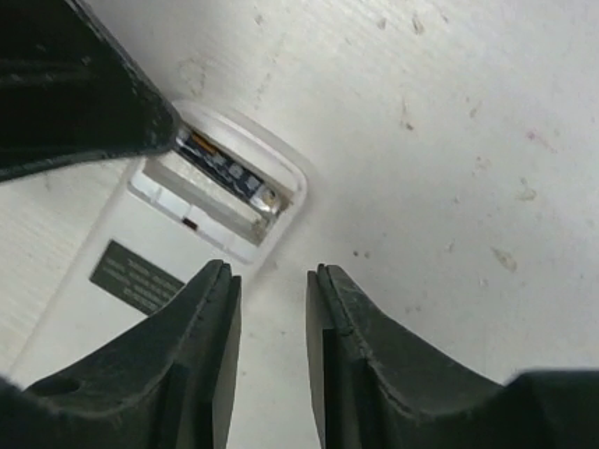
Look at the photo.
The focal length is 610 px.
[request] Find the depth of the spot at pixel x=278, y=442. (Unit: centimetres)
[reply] 23.0 cm.
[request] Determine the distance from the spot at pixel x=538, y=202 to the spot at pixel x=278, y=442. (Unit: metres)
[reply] 0.127 m.
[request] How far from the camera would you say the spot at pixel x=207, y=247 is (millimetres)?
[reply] 196 mm.
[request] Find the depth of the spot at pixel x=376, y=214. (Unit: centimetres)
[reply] 20.7 cm.
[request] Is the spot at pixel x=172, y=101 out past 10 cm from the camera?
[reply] Yes.
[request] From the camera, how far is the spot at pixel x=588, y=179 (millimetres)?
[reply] 199 mm.
